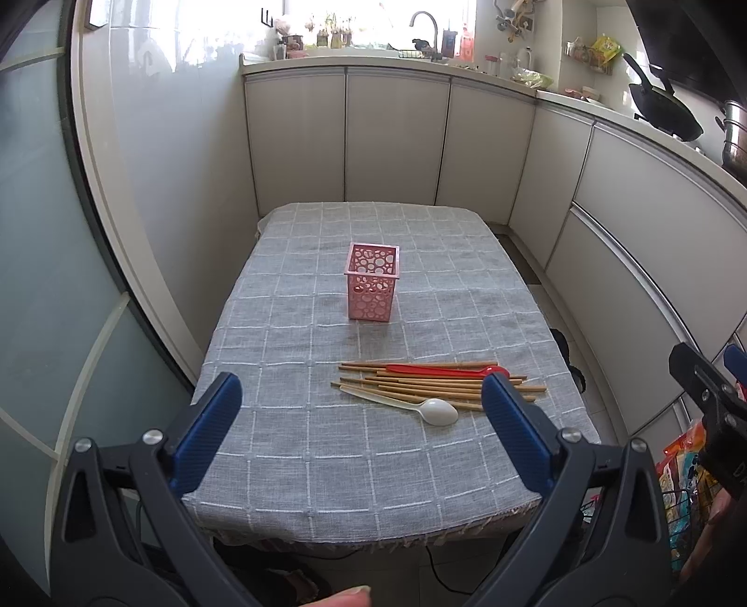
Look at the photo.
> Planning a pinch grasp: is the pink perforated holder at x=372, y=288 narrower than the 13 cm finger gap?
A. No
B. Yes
B
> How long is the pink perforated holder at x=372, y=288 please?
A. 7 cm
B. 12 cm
B
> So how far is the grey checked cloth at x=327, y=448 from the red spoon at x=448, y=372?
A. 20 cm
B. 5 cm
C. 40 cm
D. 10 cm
A
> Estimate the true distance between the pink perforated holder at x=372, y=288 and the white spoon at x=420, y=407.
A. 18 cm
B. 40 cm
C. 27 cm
A
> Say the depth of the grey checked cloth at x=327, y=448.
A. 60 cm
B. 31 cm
B
